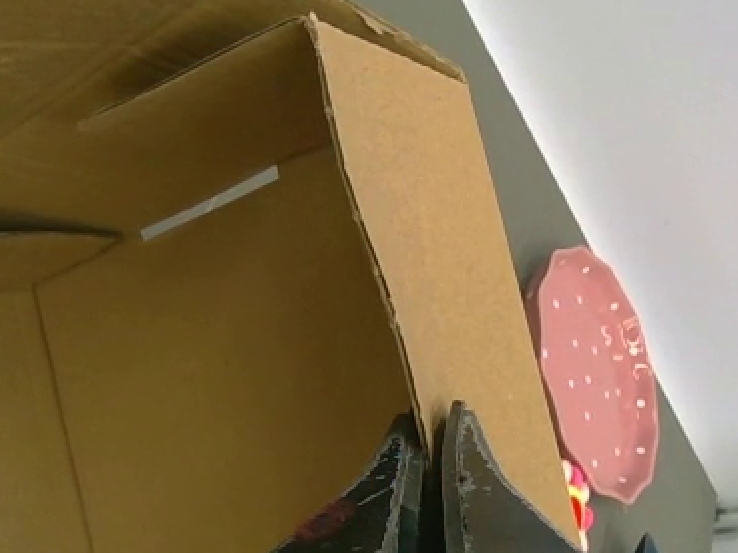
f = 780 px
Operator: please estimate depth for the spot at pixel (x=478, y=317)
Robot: About 15.5 centimeters.
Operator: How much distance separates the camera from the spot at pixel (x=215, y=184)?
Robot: About 21.2 centimeters.
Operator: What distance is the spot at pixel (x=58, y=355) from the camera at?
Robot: About 26.4 centimeters.
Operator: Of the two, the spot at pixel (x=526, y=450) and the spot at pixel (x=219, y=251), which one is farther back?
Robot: The spot at pixel (x=219, y=251).
